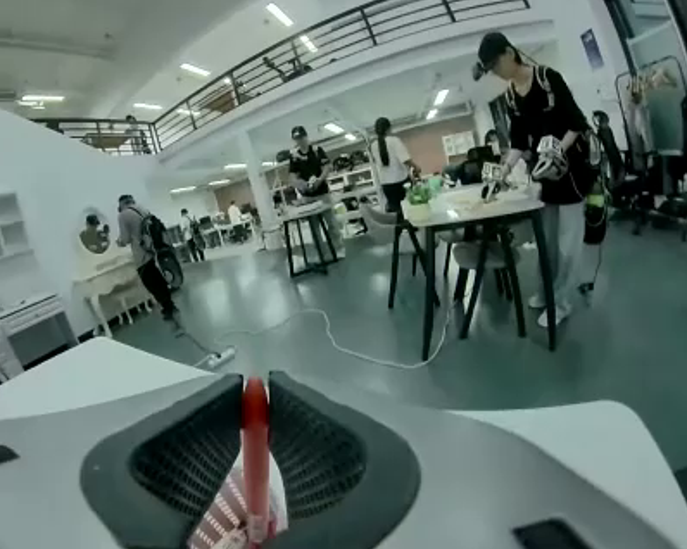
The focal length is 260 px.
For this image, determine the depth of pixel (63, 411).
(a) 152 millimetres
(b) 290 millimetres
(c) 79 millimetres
b
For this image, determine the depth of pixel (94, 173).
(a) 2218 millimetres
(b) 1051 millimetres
a
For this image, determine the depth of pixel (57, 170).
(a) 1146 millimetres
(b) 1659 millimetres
b
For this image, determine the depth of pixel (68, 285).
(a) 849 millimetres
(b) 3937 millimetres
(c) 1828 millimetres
c
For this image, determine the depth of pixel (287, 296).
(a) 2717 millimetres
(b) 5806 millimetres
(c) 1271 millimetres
a
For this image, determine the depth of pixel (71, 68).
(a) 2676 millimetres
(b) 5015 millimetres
a
